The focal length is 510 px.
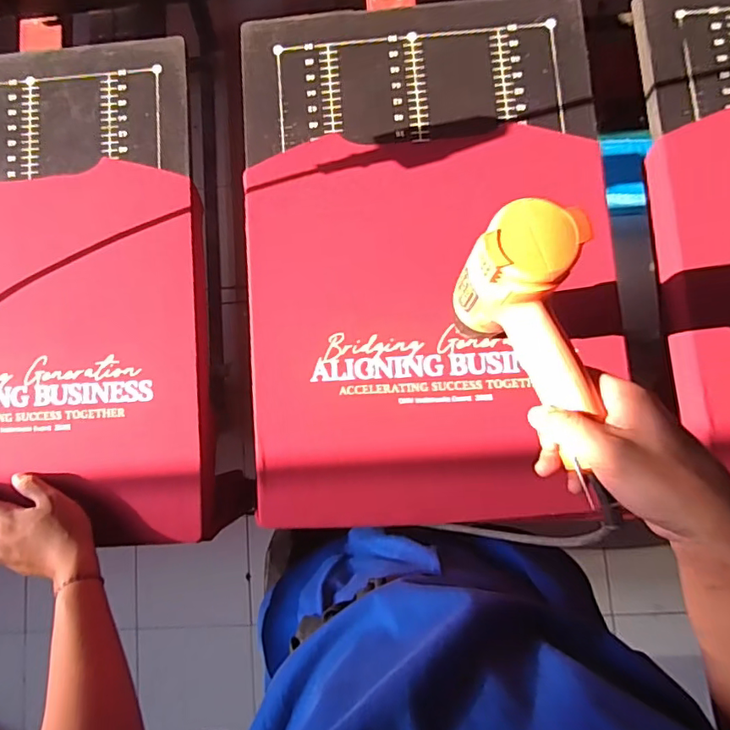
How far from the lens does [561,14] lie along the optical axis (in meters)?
0.647

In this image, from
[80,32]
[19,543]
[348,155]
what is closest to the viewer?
[19,543]

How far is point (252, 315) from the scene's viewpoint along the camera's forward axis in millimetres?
576

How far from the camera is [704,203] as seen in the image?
0.634m

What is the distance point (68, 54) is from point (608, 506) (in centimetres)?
74.8

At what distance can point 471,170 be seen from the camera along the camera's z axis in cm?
60.1

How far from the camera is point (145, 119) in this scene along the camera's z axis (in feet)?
1.916

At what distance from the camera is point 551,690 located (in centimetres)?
32.9

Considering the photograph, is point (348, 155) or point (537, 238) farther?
point (348, 155)

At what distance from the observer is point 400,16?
618 millimetres

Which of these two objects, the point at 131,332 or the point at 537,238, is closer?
the point at 537,238

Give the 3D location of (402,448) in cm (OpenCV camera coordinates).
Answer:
(3.3, 9.0, 57.5)

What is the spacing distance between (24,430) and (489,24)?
0.729 metres

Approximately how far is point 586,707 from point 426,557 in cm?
20.9

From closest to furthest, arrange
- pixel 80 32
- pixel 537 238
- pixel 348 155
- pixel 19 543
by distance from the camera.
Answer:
1. pixel 537 238
2. pixel 19 543
3. pixel 348 155
4. pixel 80 32

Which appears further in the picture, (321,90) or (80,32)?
(80,32)

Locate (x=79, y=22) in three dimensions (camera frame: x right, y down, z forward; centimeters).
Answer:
(-43.0, -51.4, 69.5)

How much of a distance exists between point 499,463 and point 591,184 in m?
0.323

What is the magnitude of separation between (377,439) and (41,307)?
421mm

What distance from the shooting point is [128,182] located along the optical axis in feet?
1.889

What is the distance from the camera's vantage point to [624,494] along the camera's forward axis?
13.48 inches

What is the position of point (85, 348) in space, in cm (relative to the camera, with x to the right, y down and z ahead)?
(-32.6, -2.0, 54.6)

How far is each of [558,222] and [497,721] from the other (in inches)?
12.07
